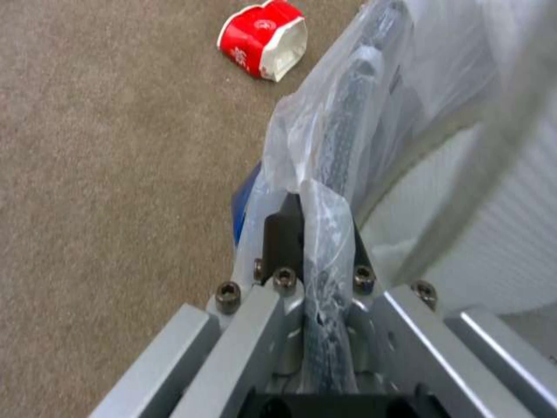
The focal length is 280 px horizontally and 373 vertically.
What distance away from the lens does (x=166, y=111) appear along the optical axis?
455 mm

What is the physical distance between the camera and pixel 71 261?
35.4 centimetres

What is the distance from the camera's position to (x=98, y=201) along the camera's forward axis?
0.382 metres

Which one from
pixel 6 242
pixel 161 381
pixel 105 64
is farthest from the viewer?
pixel 105 64

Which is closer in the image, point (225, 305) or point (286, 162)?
point (225, 305)

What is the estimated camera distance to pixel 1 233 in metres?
0.341

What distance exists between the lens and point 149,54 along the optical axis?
0.479 meters

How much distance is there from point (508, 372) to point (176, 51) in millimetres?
553

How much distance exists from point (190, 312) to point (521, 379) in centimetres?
8.4

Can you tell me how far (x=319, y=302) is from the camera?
0.302 feet

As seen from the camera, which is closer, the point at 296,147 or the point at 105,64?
the point at 296,147

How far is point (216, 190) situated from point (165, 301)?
14.6cm

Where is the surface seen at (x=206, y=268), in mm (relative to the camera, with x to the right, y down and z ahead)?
(-103, 62, 405)

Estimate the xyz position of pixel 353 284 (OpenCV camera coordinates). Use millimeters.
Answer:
(26, 19, 97)

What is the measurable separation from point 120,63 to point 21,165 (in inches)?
7.10

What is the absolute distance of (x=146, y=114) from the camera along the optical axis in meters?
0.441

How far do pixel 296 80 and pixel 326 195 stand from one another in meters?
0.484

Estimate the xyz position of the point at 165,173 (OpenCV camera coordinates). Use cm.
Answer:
(-17.0, -4.2, 42.4)

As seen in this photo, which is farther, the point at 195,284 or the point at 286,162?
the point at 195,284

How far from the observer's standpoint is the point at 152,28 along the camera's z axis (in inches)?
19.85

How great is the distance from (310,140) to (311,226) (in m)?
0.031

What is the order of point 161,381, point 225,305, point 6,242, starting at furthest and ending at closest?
point 6,242
point 225,305
point 161,381

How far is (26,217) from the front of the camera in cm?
35.3
